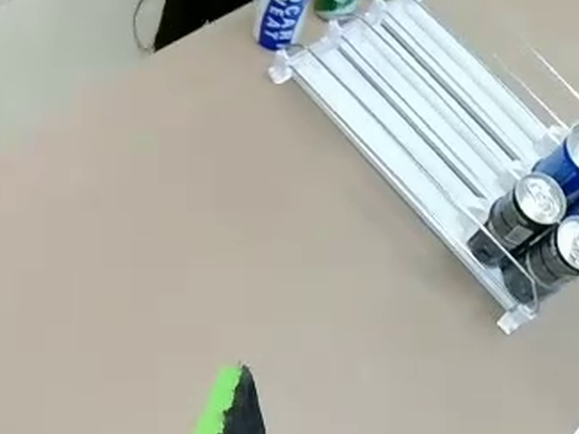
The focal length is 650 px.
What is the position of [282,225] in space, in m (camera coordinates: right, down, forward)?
(-0.007, 0.008, 0.632)

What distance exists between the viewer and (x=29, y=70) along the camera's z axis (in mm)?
1653

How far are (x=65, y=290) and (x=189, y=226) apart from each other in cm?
13.4

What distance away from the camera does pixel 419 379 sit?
595mm

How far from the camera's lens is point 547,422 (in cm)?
59.5

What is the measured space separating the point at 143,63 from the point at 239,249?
234 mm

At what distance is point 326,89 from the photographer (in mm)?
696

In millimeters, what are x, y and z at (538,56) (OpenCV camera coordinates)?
(326, -214, 787)

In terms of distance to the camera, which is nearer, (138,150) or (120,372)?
(120,372)

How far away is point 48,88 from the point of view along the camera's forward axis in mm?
1642

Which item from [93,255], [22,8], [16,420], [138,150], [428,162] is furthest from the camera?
[22,8]

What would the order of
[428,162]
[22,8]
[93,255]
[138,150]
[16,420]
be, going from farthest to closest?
[22,8] > [428,162] > [138,150] > [93,255] > [16,420]

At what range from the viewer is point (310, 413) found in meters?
0.566

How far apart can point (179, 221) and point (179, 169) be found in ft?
0.180

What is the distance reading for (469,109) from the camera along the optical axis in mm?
722

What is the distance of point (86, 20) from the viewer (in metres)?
1.748

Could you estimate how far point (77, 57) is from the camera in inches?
66.61

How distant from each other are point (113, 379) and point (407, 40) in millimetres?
505

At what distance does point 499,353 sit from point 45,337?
0.439 meters

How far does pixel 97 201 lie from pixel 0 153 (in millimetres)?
117

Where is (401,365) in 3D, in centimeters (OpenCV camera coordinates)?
(10.4, 14.2, 59.6)

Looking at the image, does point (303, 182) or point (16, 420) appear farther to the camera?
point (303, 182)

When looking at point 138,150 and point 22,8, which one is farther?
point 22,8
